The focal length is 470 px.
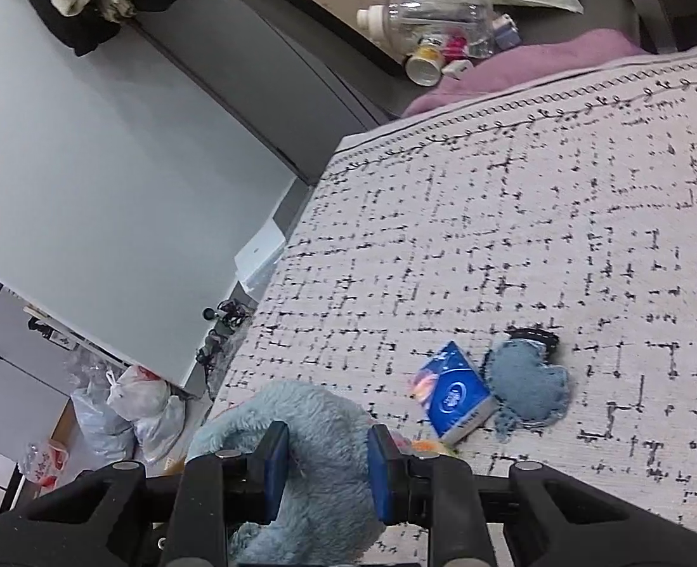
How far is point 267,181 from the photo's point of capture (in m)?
1.723

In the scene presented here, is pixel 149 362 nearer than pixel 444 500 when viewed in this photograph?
No

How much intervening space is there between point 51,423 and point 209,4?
219.6 centimetres

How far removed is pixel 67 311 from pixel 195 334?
443 mm

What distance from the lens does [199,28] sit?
127.4 centimetres

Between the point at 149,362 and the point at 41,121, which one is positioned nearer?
the point at 41,121

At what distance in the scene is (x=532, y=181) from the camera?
1.420 ft

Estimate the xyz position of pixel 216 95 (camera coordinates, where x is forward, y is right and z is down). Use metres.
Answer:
(1.554, -0.462, -0.677)

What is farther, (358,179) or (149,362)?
(149,362)

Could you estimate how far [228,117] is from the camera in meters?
1.609

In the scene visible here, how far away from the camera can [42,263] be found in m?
1.201

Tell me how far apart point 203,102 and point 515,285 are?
4.829 feet

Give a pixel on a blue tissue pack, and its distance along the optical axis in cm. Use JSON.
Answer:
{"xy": [453, 400], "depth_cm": 33.5}

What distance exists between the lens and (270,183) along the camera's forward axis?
5.691 feet

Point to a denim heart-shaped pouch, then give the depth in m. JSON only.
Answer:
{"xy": [529, 390], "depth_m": 0.287}

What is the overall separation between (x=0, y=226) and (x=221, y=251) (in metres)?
0.758

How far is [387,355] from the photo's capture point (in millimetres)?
443

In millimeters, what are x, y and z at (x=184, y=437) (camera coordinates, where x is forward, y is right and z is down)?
(1425, -537, 499)

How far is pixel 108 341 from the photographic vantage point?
132.3 centimetres
